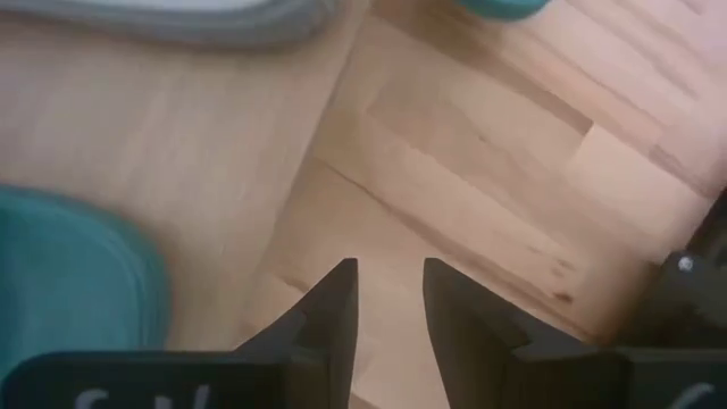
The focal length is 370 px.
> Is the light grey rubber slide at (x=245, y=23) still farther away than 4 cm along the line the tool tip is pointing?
No
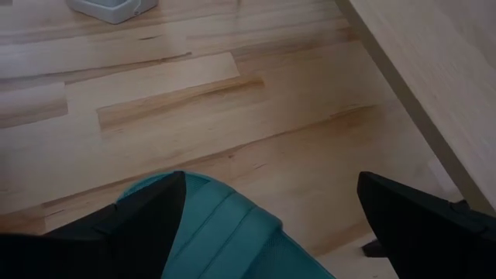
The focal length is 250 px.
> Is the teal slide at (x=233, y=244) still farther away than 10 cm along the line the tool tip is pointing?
No
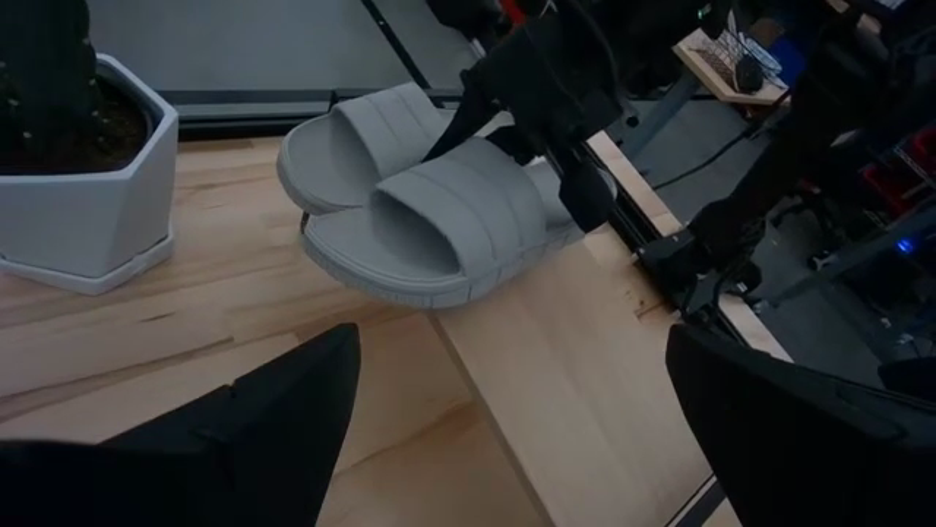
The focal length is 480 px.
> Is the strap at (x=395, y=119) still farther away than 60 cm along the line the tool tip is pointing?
No
